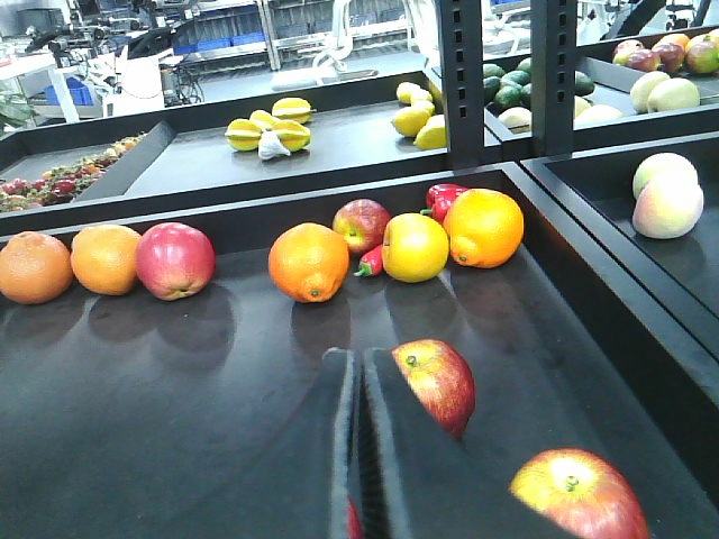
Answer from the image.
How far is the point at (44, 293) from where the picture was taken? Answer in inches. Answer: About 29.3 in
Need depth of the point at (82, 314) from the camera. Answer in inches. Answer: About 28.4 in
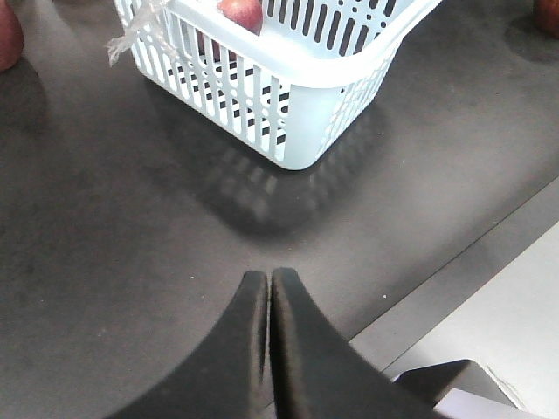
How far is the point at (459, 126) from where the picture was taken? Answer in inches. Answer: About 17.7 in
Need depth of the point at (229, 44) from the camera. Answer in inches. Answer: About 11.4 in
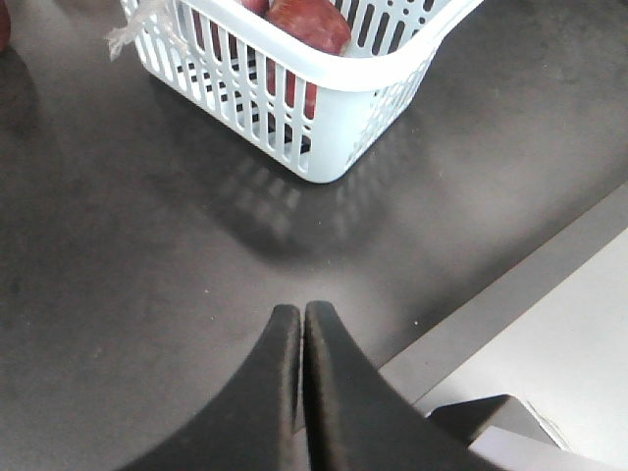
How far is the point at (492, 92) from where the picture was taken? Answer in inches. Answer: About 18.9 in
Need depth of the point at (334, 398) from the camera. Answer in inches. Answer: About 3.0 in
